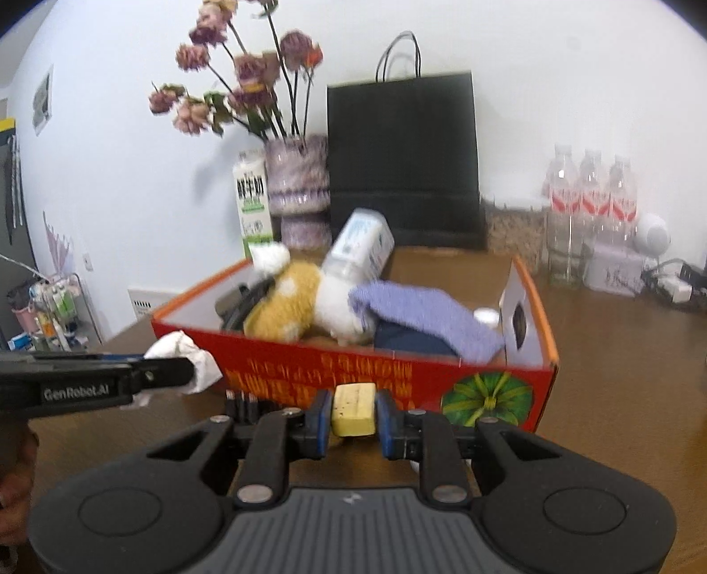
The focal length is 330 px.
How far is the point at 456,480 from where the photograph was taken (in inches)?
2.23

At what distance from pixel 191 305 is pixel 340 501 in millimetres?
311

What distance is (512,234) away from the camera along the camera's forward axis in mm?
481

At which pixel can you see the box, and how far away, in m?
(397, 371), 0.194 m

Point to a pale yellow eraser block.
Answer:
[354, 414]

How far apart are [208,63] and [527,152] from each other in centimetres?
62.4

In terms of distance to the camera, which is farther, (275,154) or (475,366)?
(275,154)

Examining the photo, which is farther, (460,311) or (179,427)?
(460,311)

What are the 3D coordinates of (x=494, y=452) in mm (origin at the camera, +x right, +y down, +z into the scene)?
(34, 39, 67)

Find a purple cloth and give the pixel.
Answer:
(424, 316)

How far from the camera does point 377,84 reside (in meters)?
0.48

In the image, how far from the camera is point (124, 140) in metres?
0.86

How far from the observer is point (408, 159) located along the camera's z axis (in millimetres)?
500

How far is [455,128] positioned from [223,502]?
0.52 meters

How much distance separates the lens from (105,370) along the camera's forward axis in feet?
0.34

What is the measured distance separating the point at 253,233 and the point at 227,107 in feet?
0.93

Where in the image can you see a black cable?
[239,405]

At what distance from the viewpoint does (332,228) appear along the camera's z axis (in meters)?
0.59

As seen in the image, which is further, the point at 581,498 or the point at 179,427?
the point at 179,427

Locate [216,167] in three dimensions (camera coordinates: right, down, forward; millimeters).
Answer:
(-354, -318, 773)

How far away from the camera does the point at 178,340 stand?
0.19 meters
